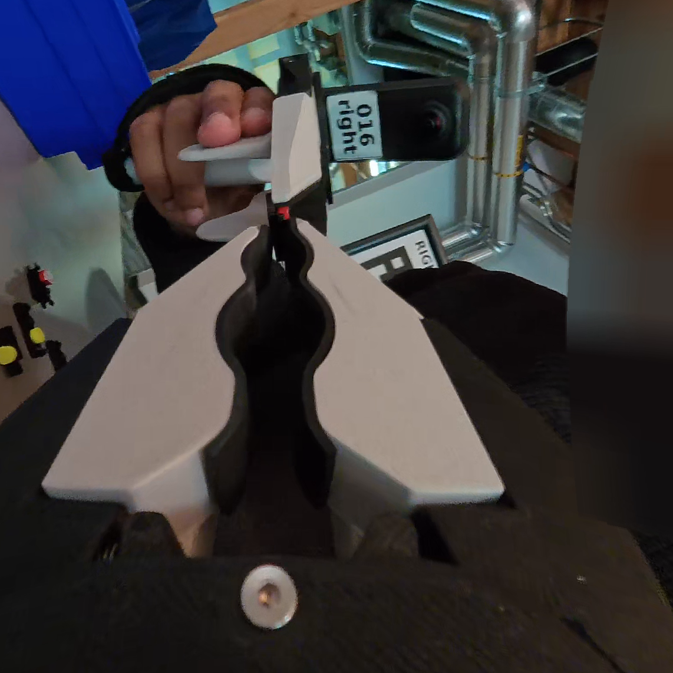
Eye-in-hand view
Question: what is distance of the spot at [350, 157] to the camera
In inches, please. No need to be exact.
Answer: 11 in.

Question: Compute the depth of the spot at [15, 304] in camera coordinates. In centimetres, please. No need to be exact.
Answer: 22 cm.

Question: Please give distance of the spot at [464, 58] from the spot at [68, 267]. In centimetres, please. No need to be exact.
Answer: 360 cm.

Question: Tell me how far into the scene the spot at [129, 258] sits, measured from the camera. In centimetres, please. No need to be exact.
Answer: 308 cm.

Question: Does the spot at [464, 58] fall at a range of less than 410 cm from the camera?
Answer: Yes.

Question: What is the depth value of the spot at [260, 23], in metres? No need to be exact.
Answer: 2.43 m.

